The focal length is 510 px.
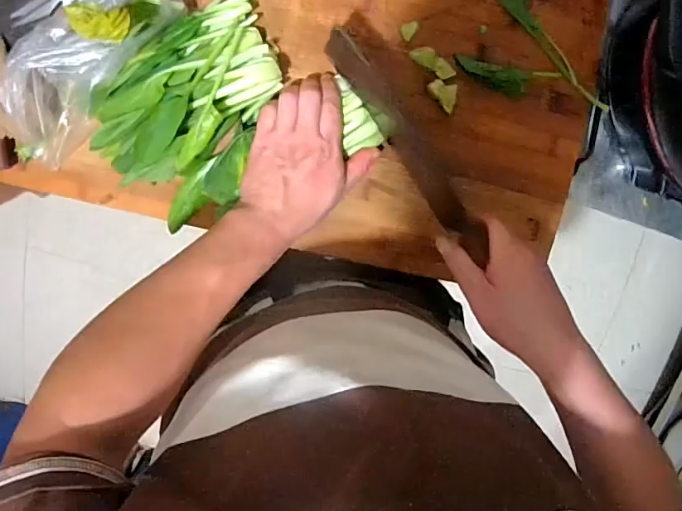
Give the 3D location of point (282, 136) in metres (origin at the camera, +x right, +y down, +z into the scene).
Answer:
(-0.048, -0.100, 0.417)

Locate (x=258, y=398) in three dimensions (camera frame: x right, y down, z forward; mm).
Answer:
(-53, 93, 319)

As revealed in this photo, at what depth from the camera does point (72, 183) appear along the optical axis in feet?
1.579

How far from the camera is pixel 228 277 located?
0.374 meters

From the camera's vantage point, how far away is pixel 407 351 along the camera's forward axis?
1.092 ft

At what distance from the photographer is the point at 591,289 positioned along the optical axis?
1.402 meters

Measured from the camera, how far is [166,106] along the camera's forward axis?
395 mm

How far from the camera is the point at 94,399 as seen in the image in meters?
0.282

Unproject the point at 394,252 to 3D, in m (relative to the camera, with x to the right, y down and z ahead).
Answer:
(0.054, -0.003, 0.510)

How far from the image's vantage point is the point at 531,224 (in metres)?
0.494

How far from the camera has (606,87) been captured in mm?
469

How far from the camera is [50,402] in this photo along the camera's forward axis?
10.88 inches
